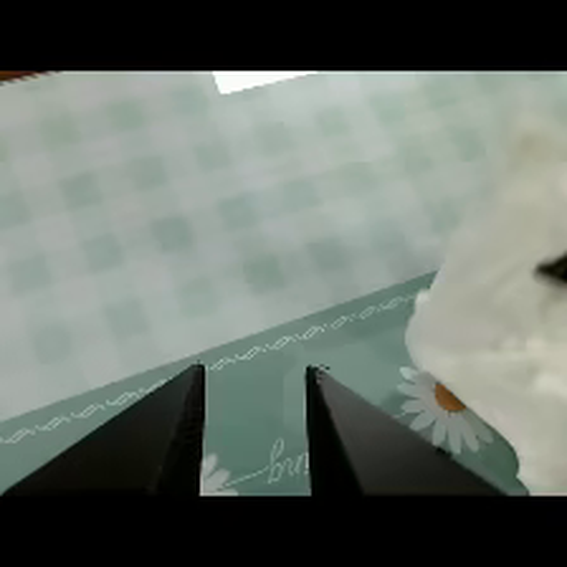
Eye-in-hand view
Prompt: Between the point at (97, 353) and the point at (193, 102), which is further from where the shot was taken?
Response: The point at (193, 102) is deeper.

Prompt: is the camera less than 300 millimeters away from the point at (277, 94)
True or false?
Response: False.

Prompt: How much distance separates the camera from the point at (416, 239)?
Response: Depth: 698 millimeters.

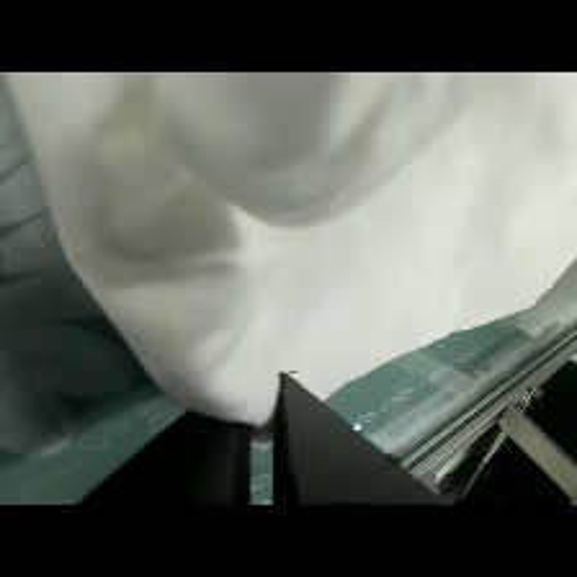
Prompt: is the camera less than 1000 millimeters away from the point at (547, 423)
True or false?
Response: True.

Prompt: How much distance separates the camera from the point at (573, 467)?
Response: Depth: 476 millimeters.

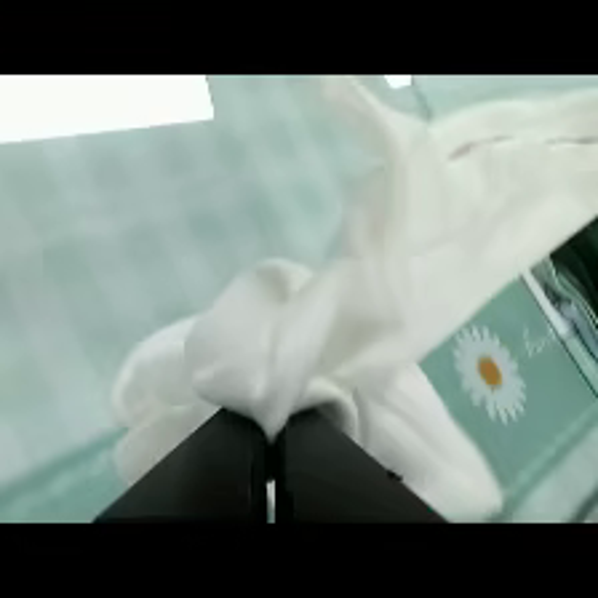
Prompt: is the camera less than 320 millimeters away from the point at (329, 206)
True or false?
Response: False.

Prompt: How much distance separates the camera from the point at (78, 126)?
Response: Depth: 601 millimeters.

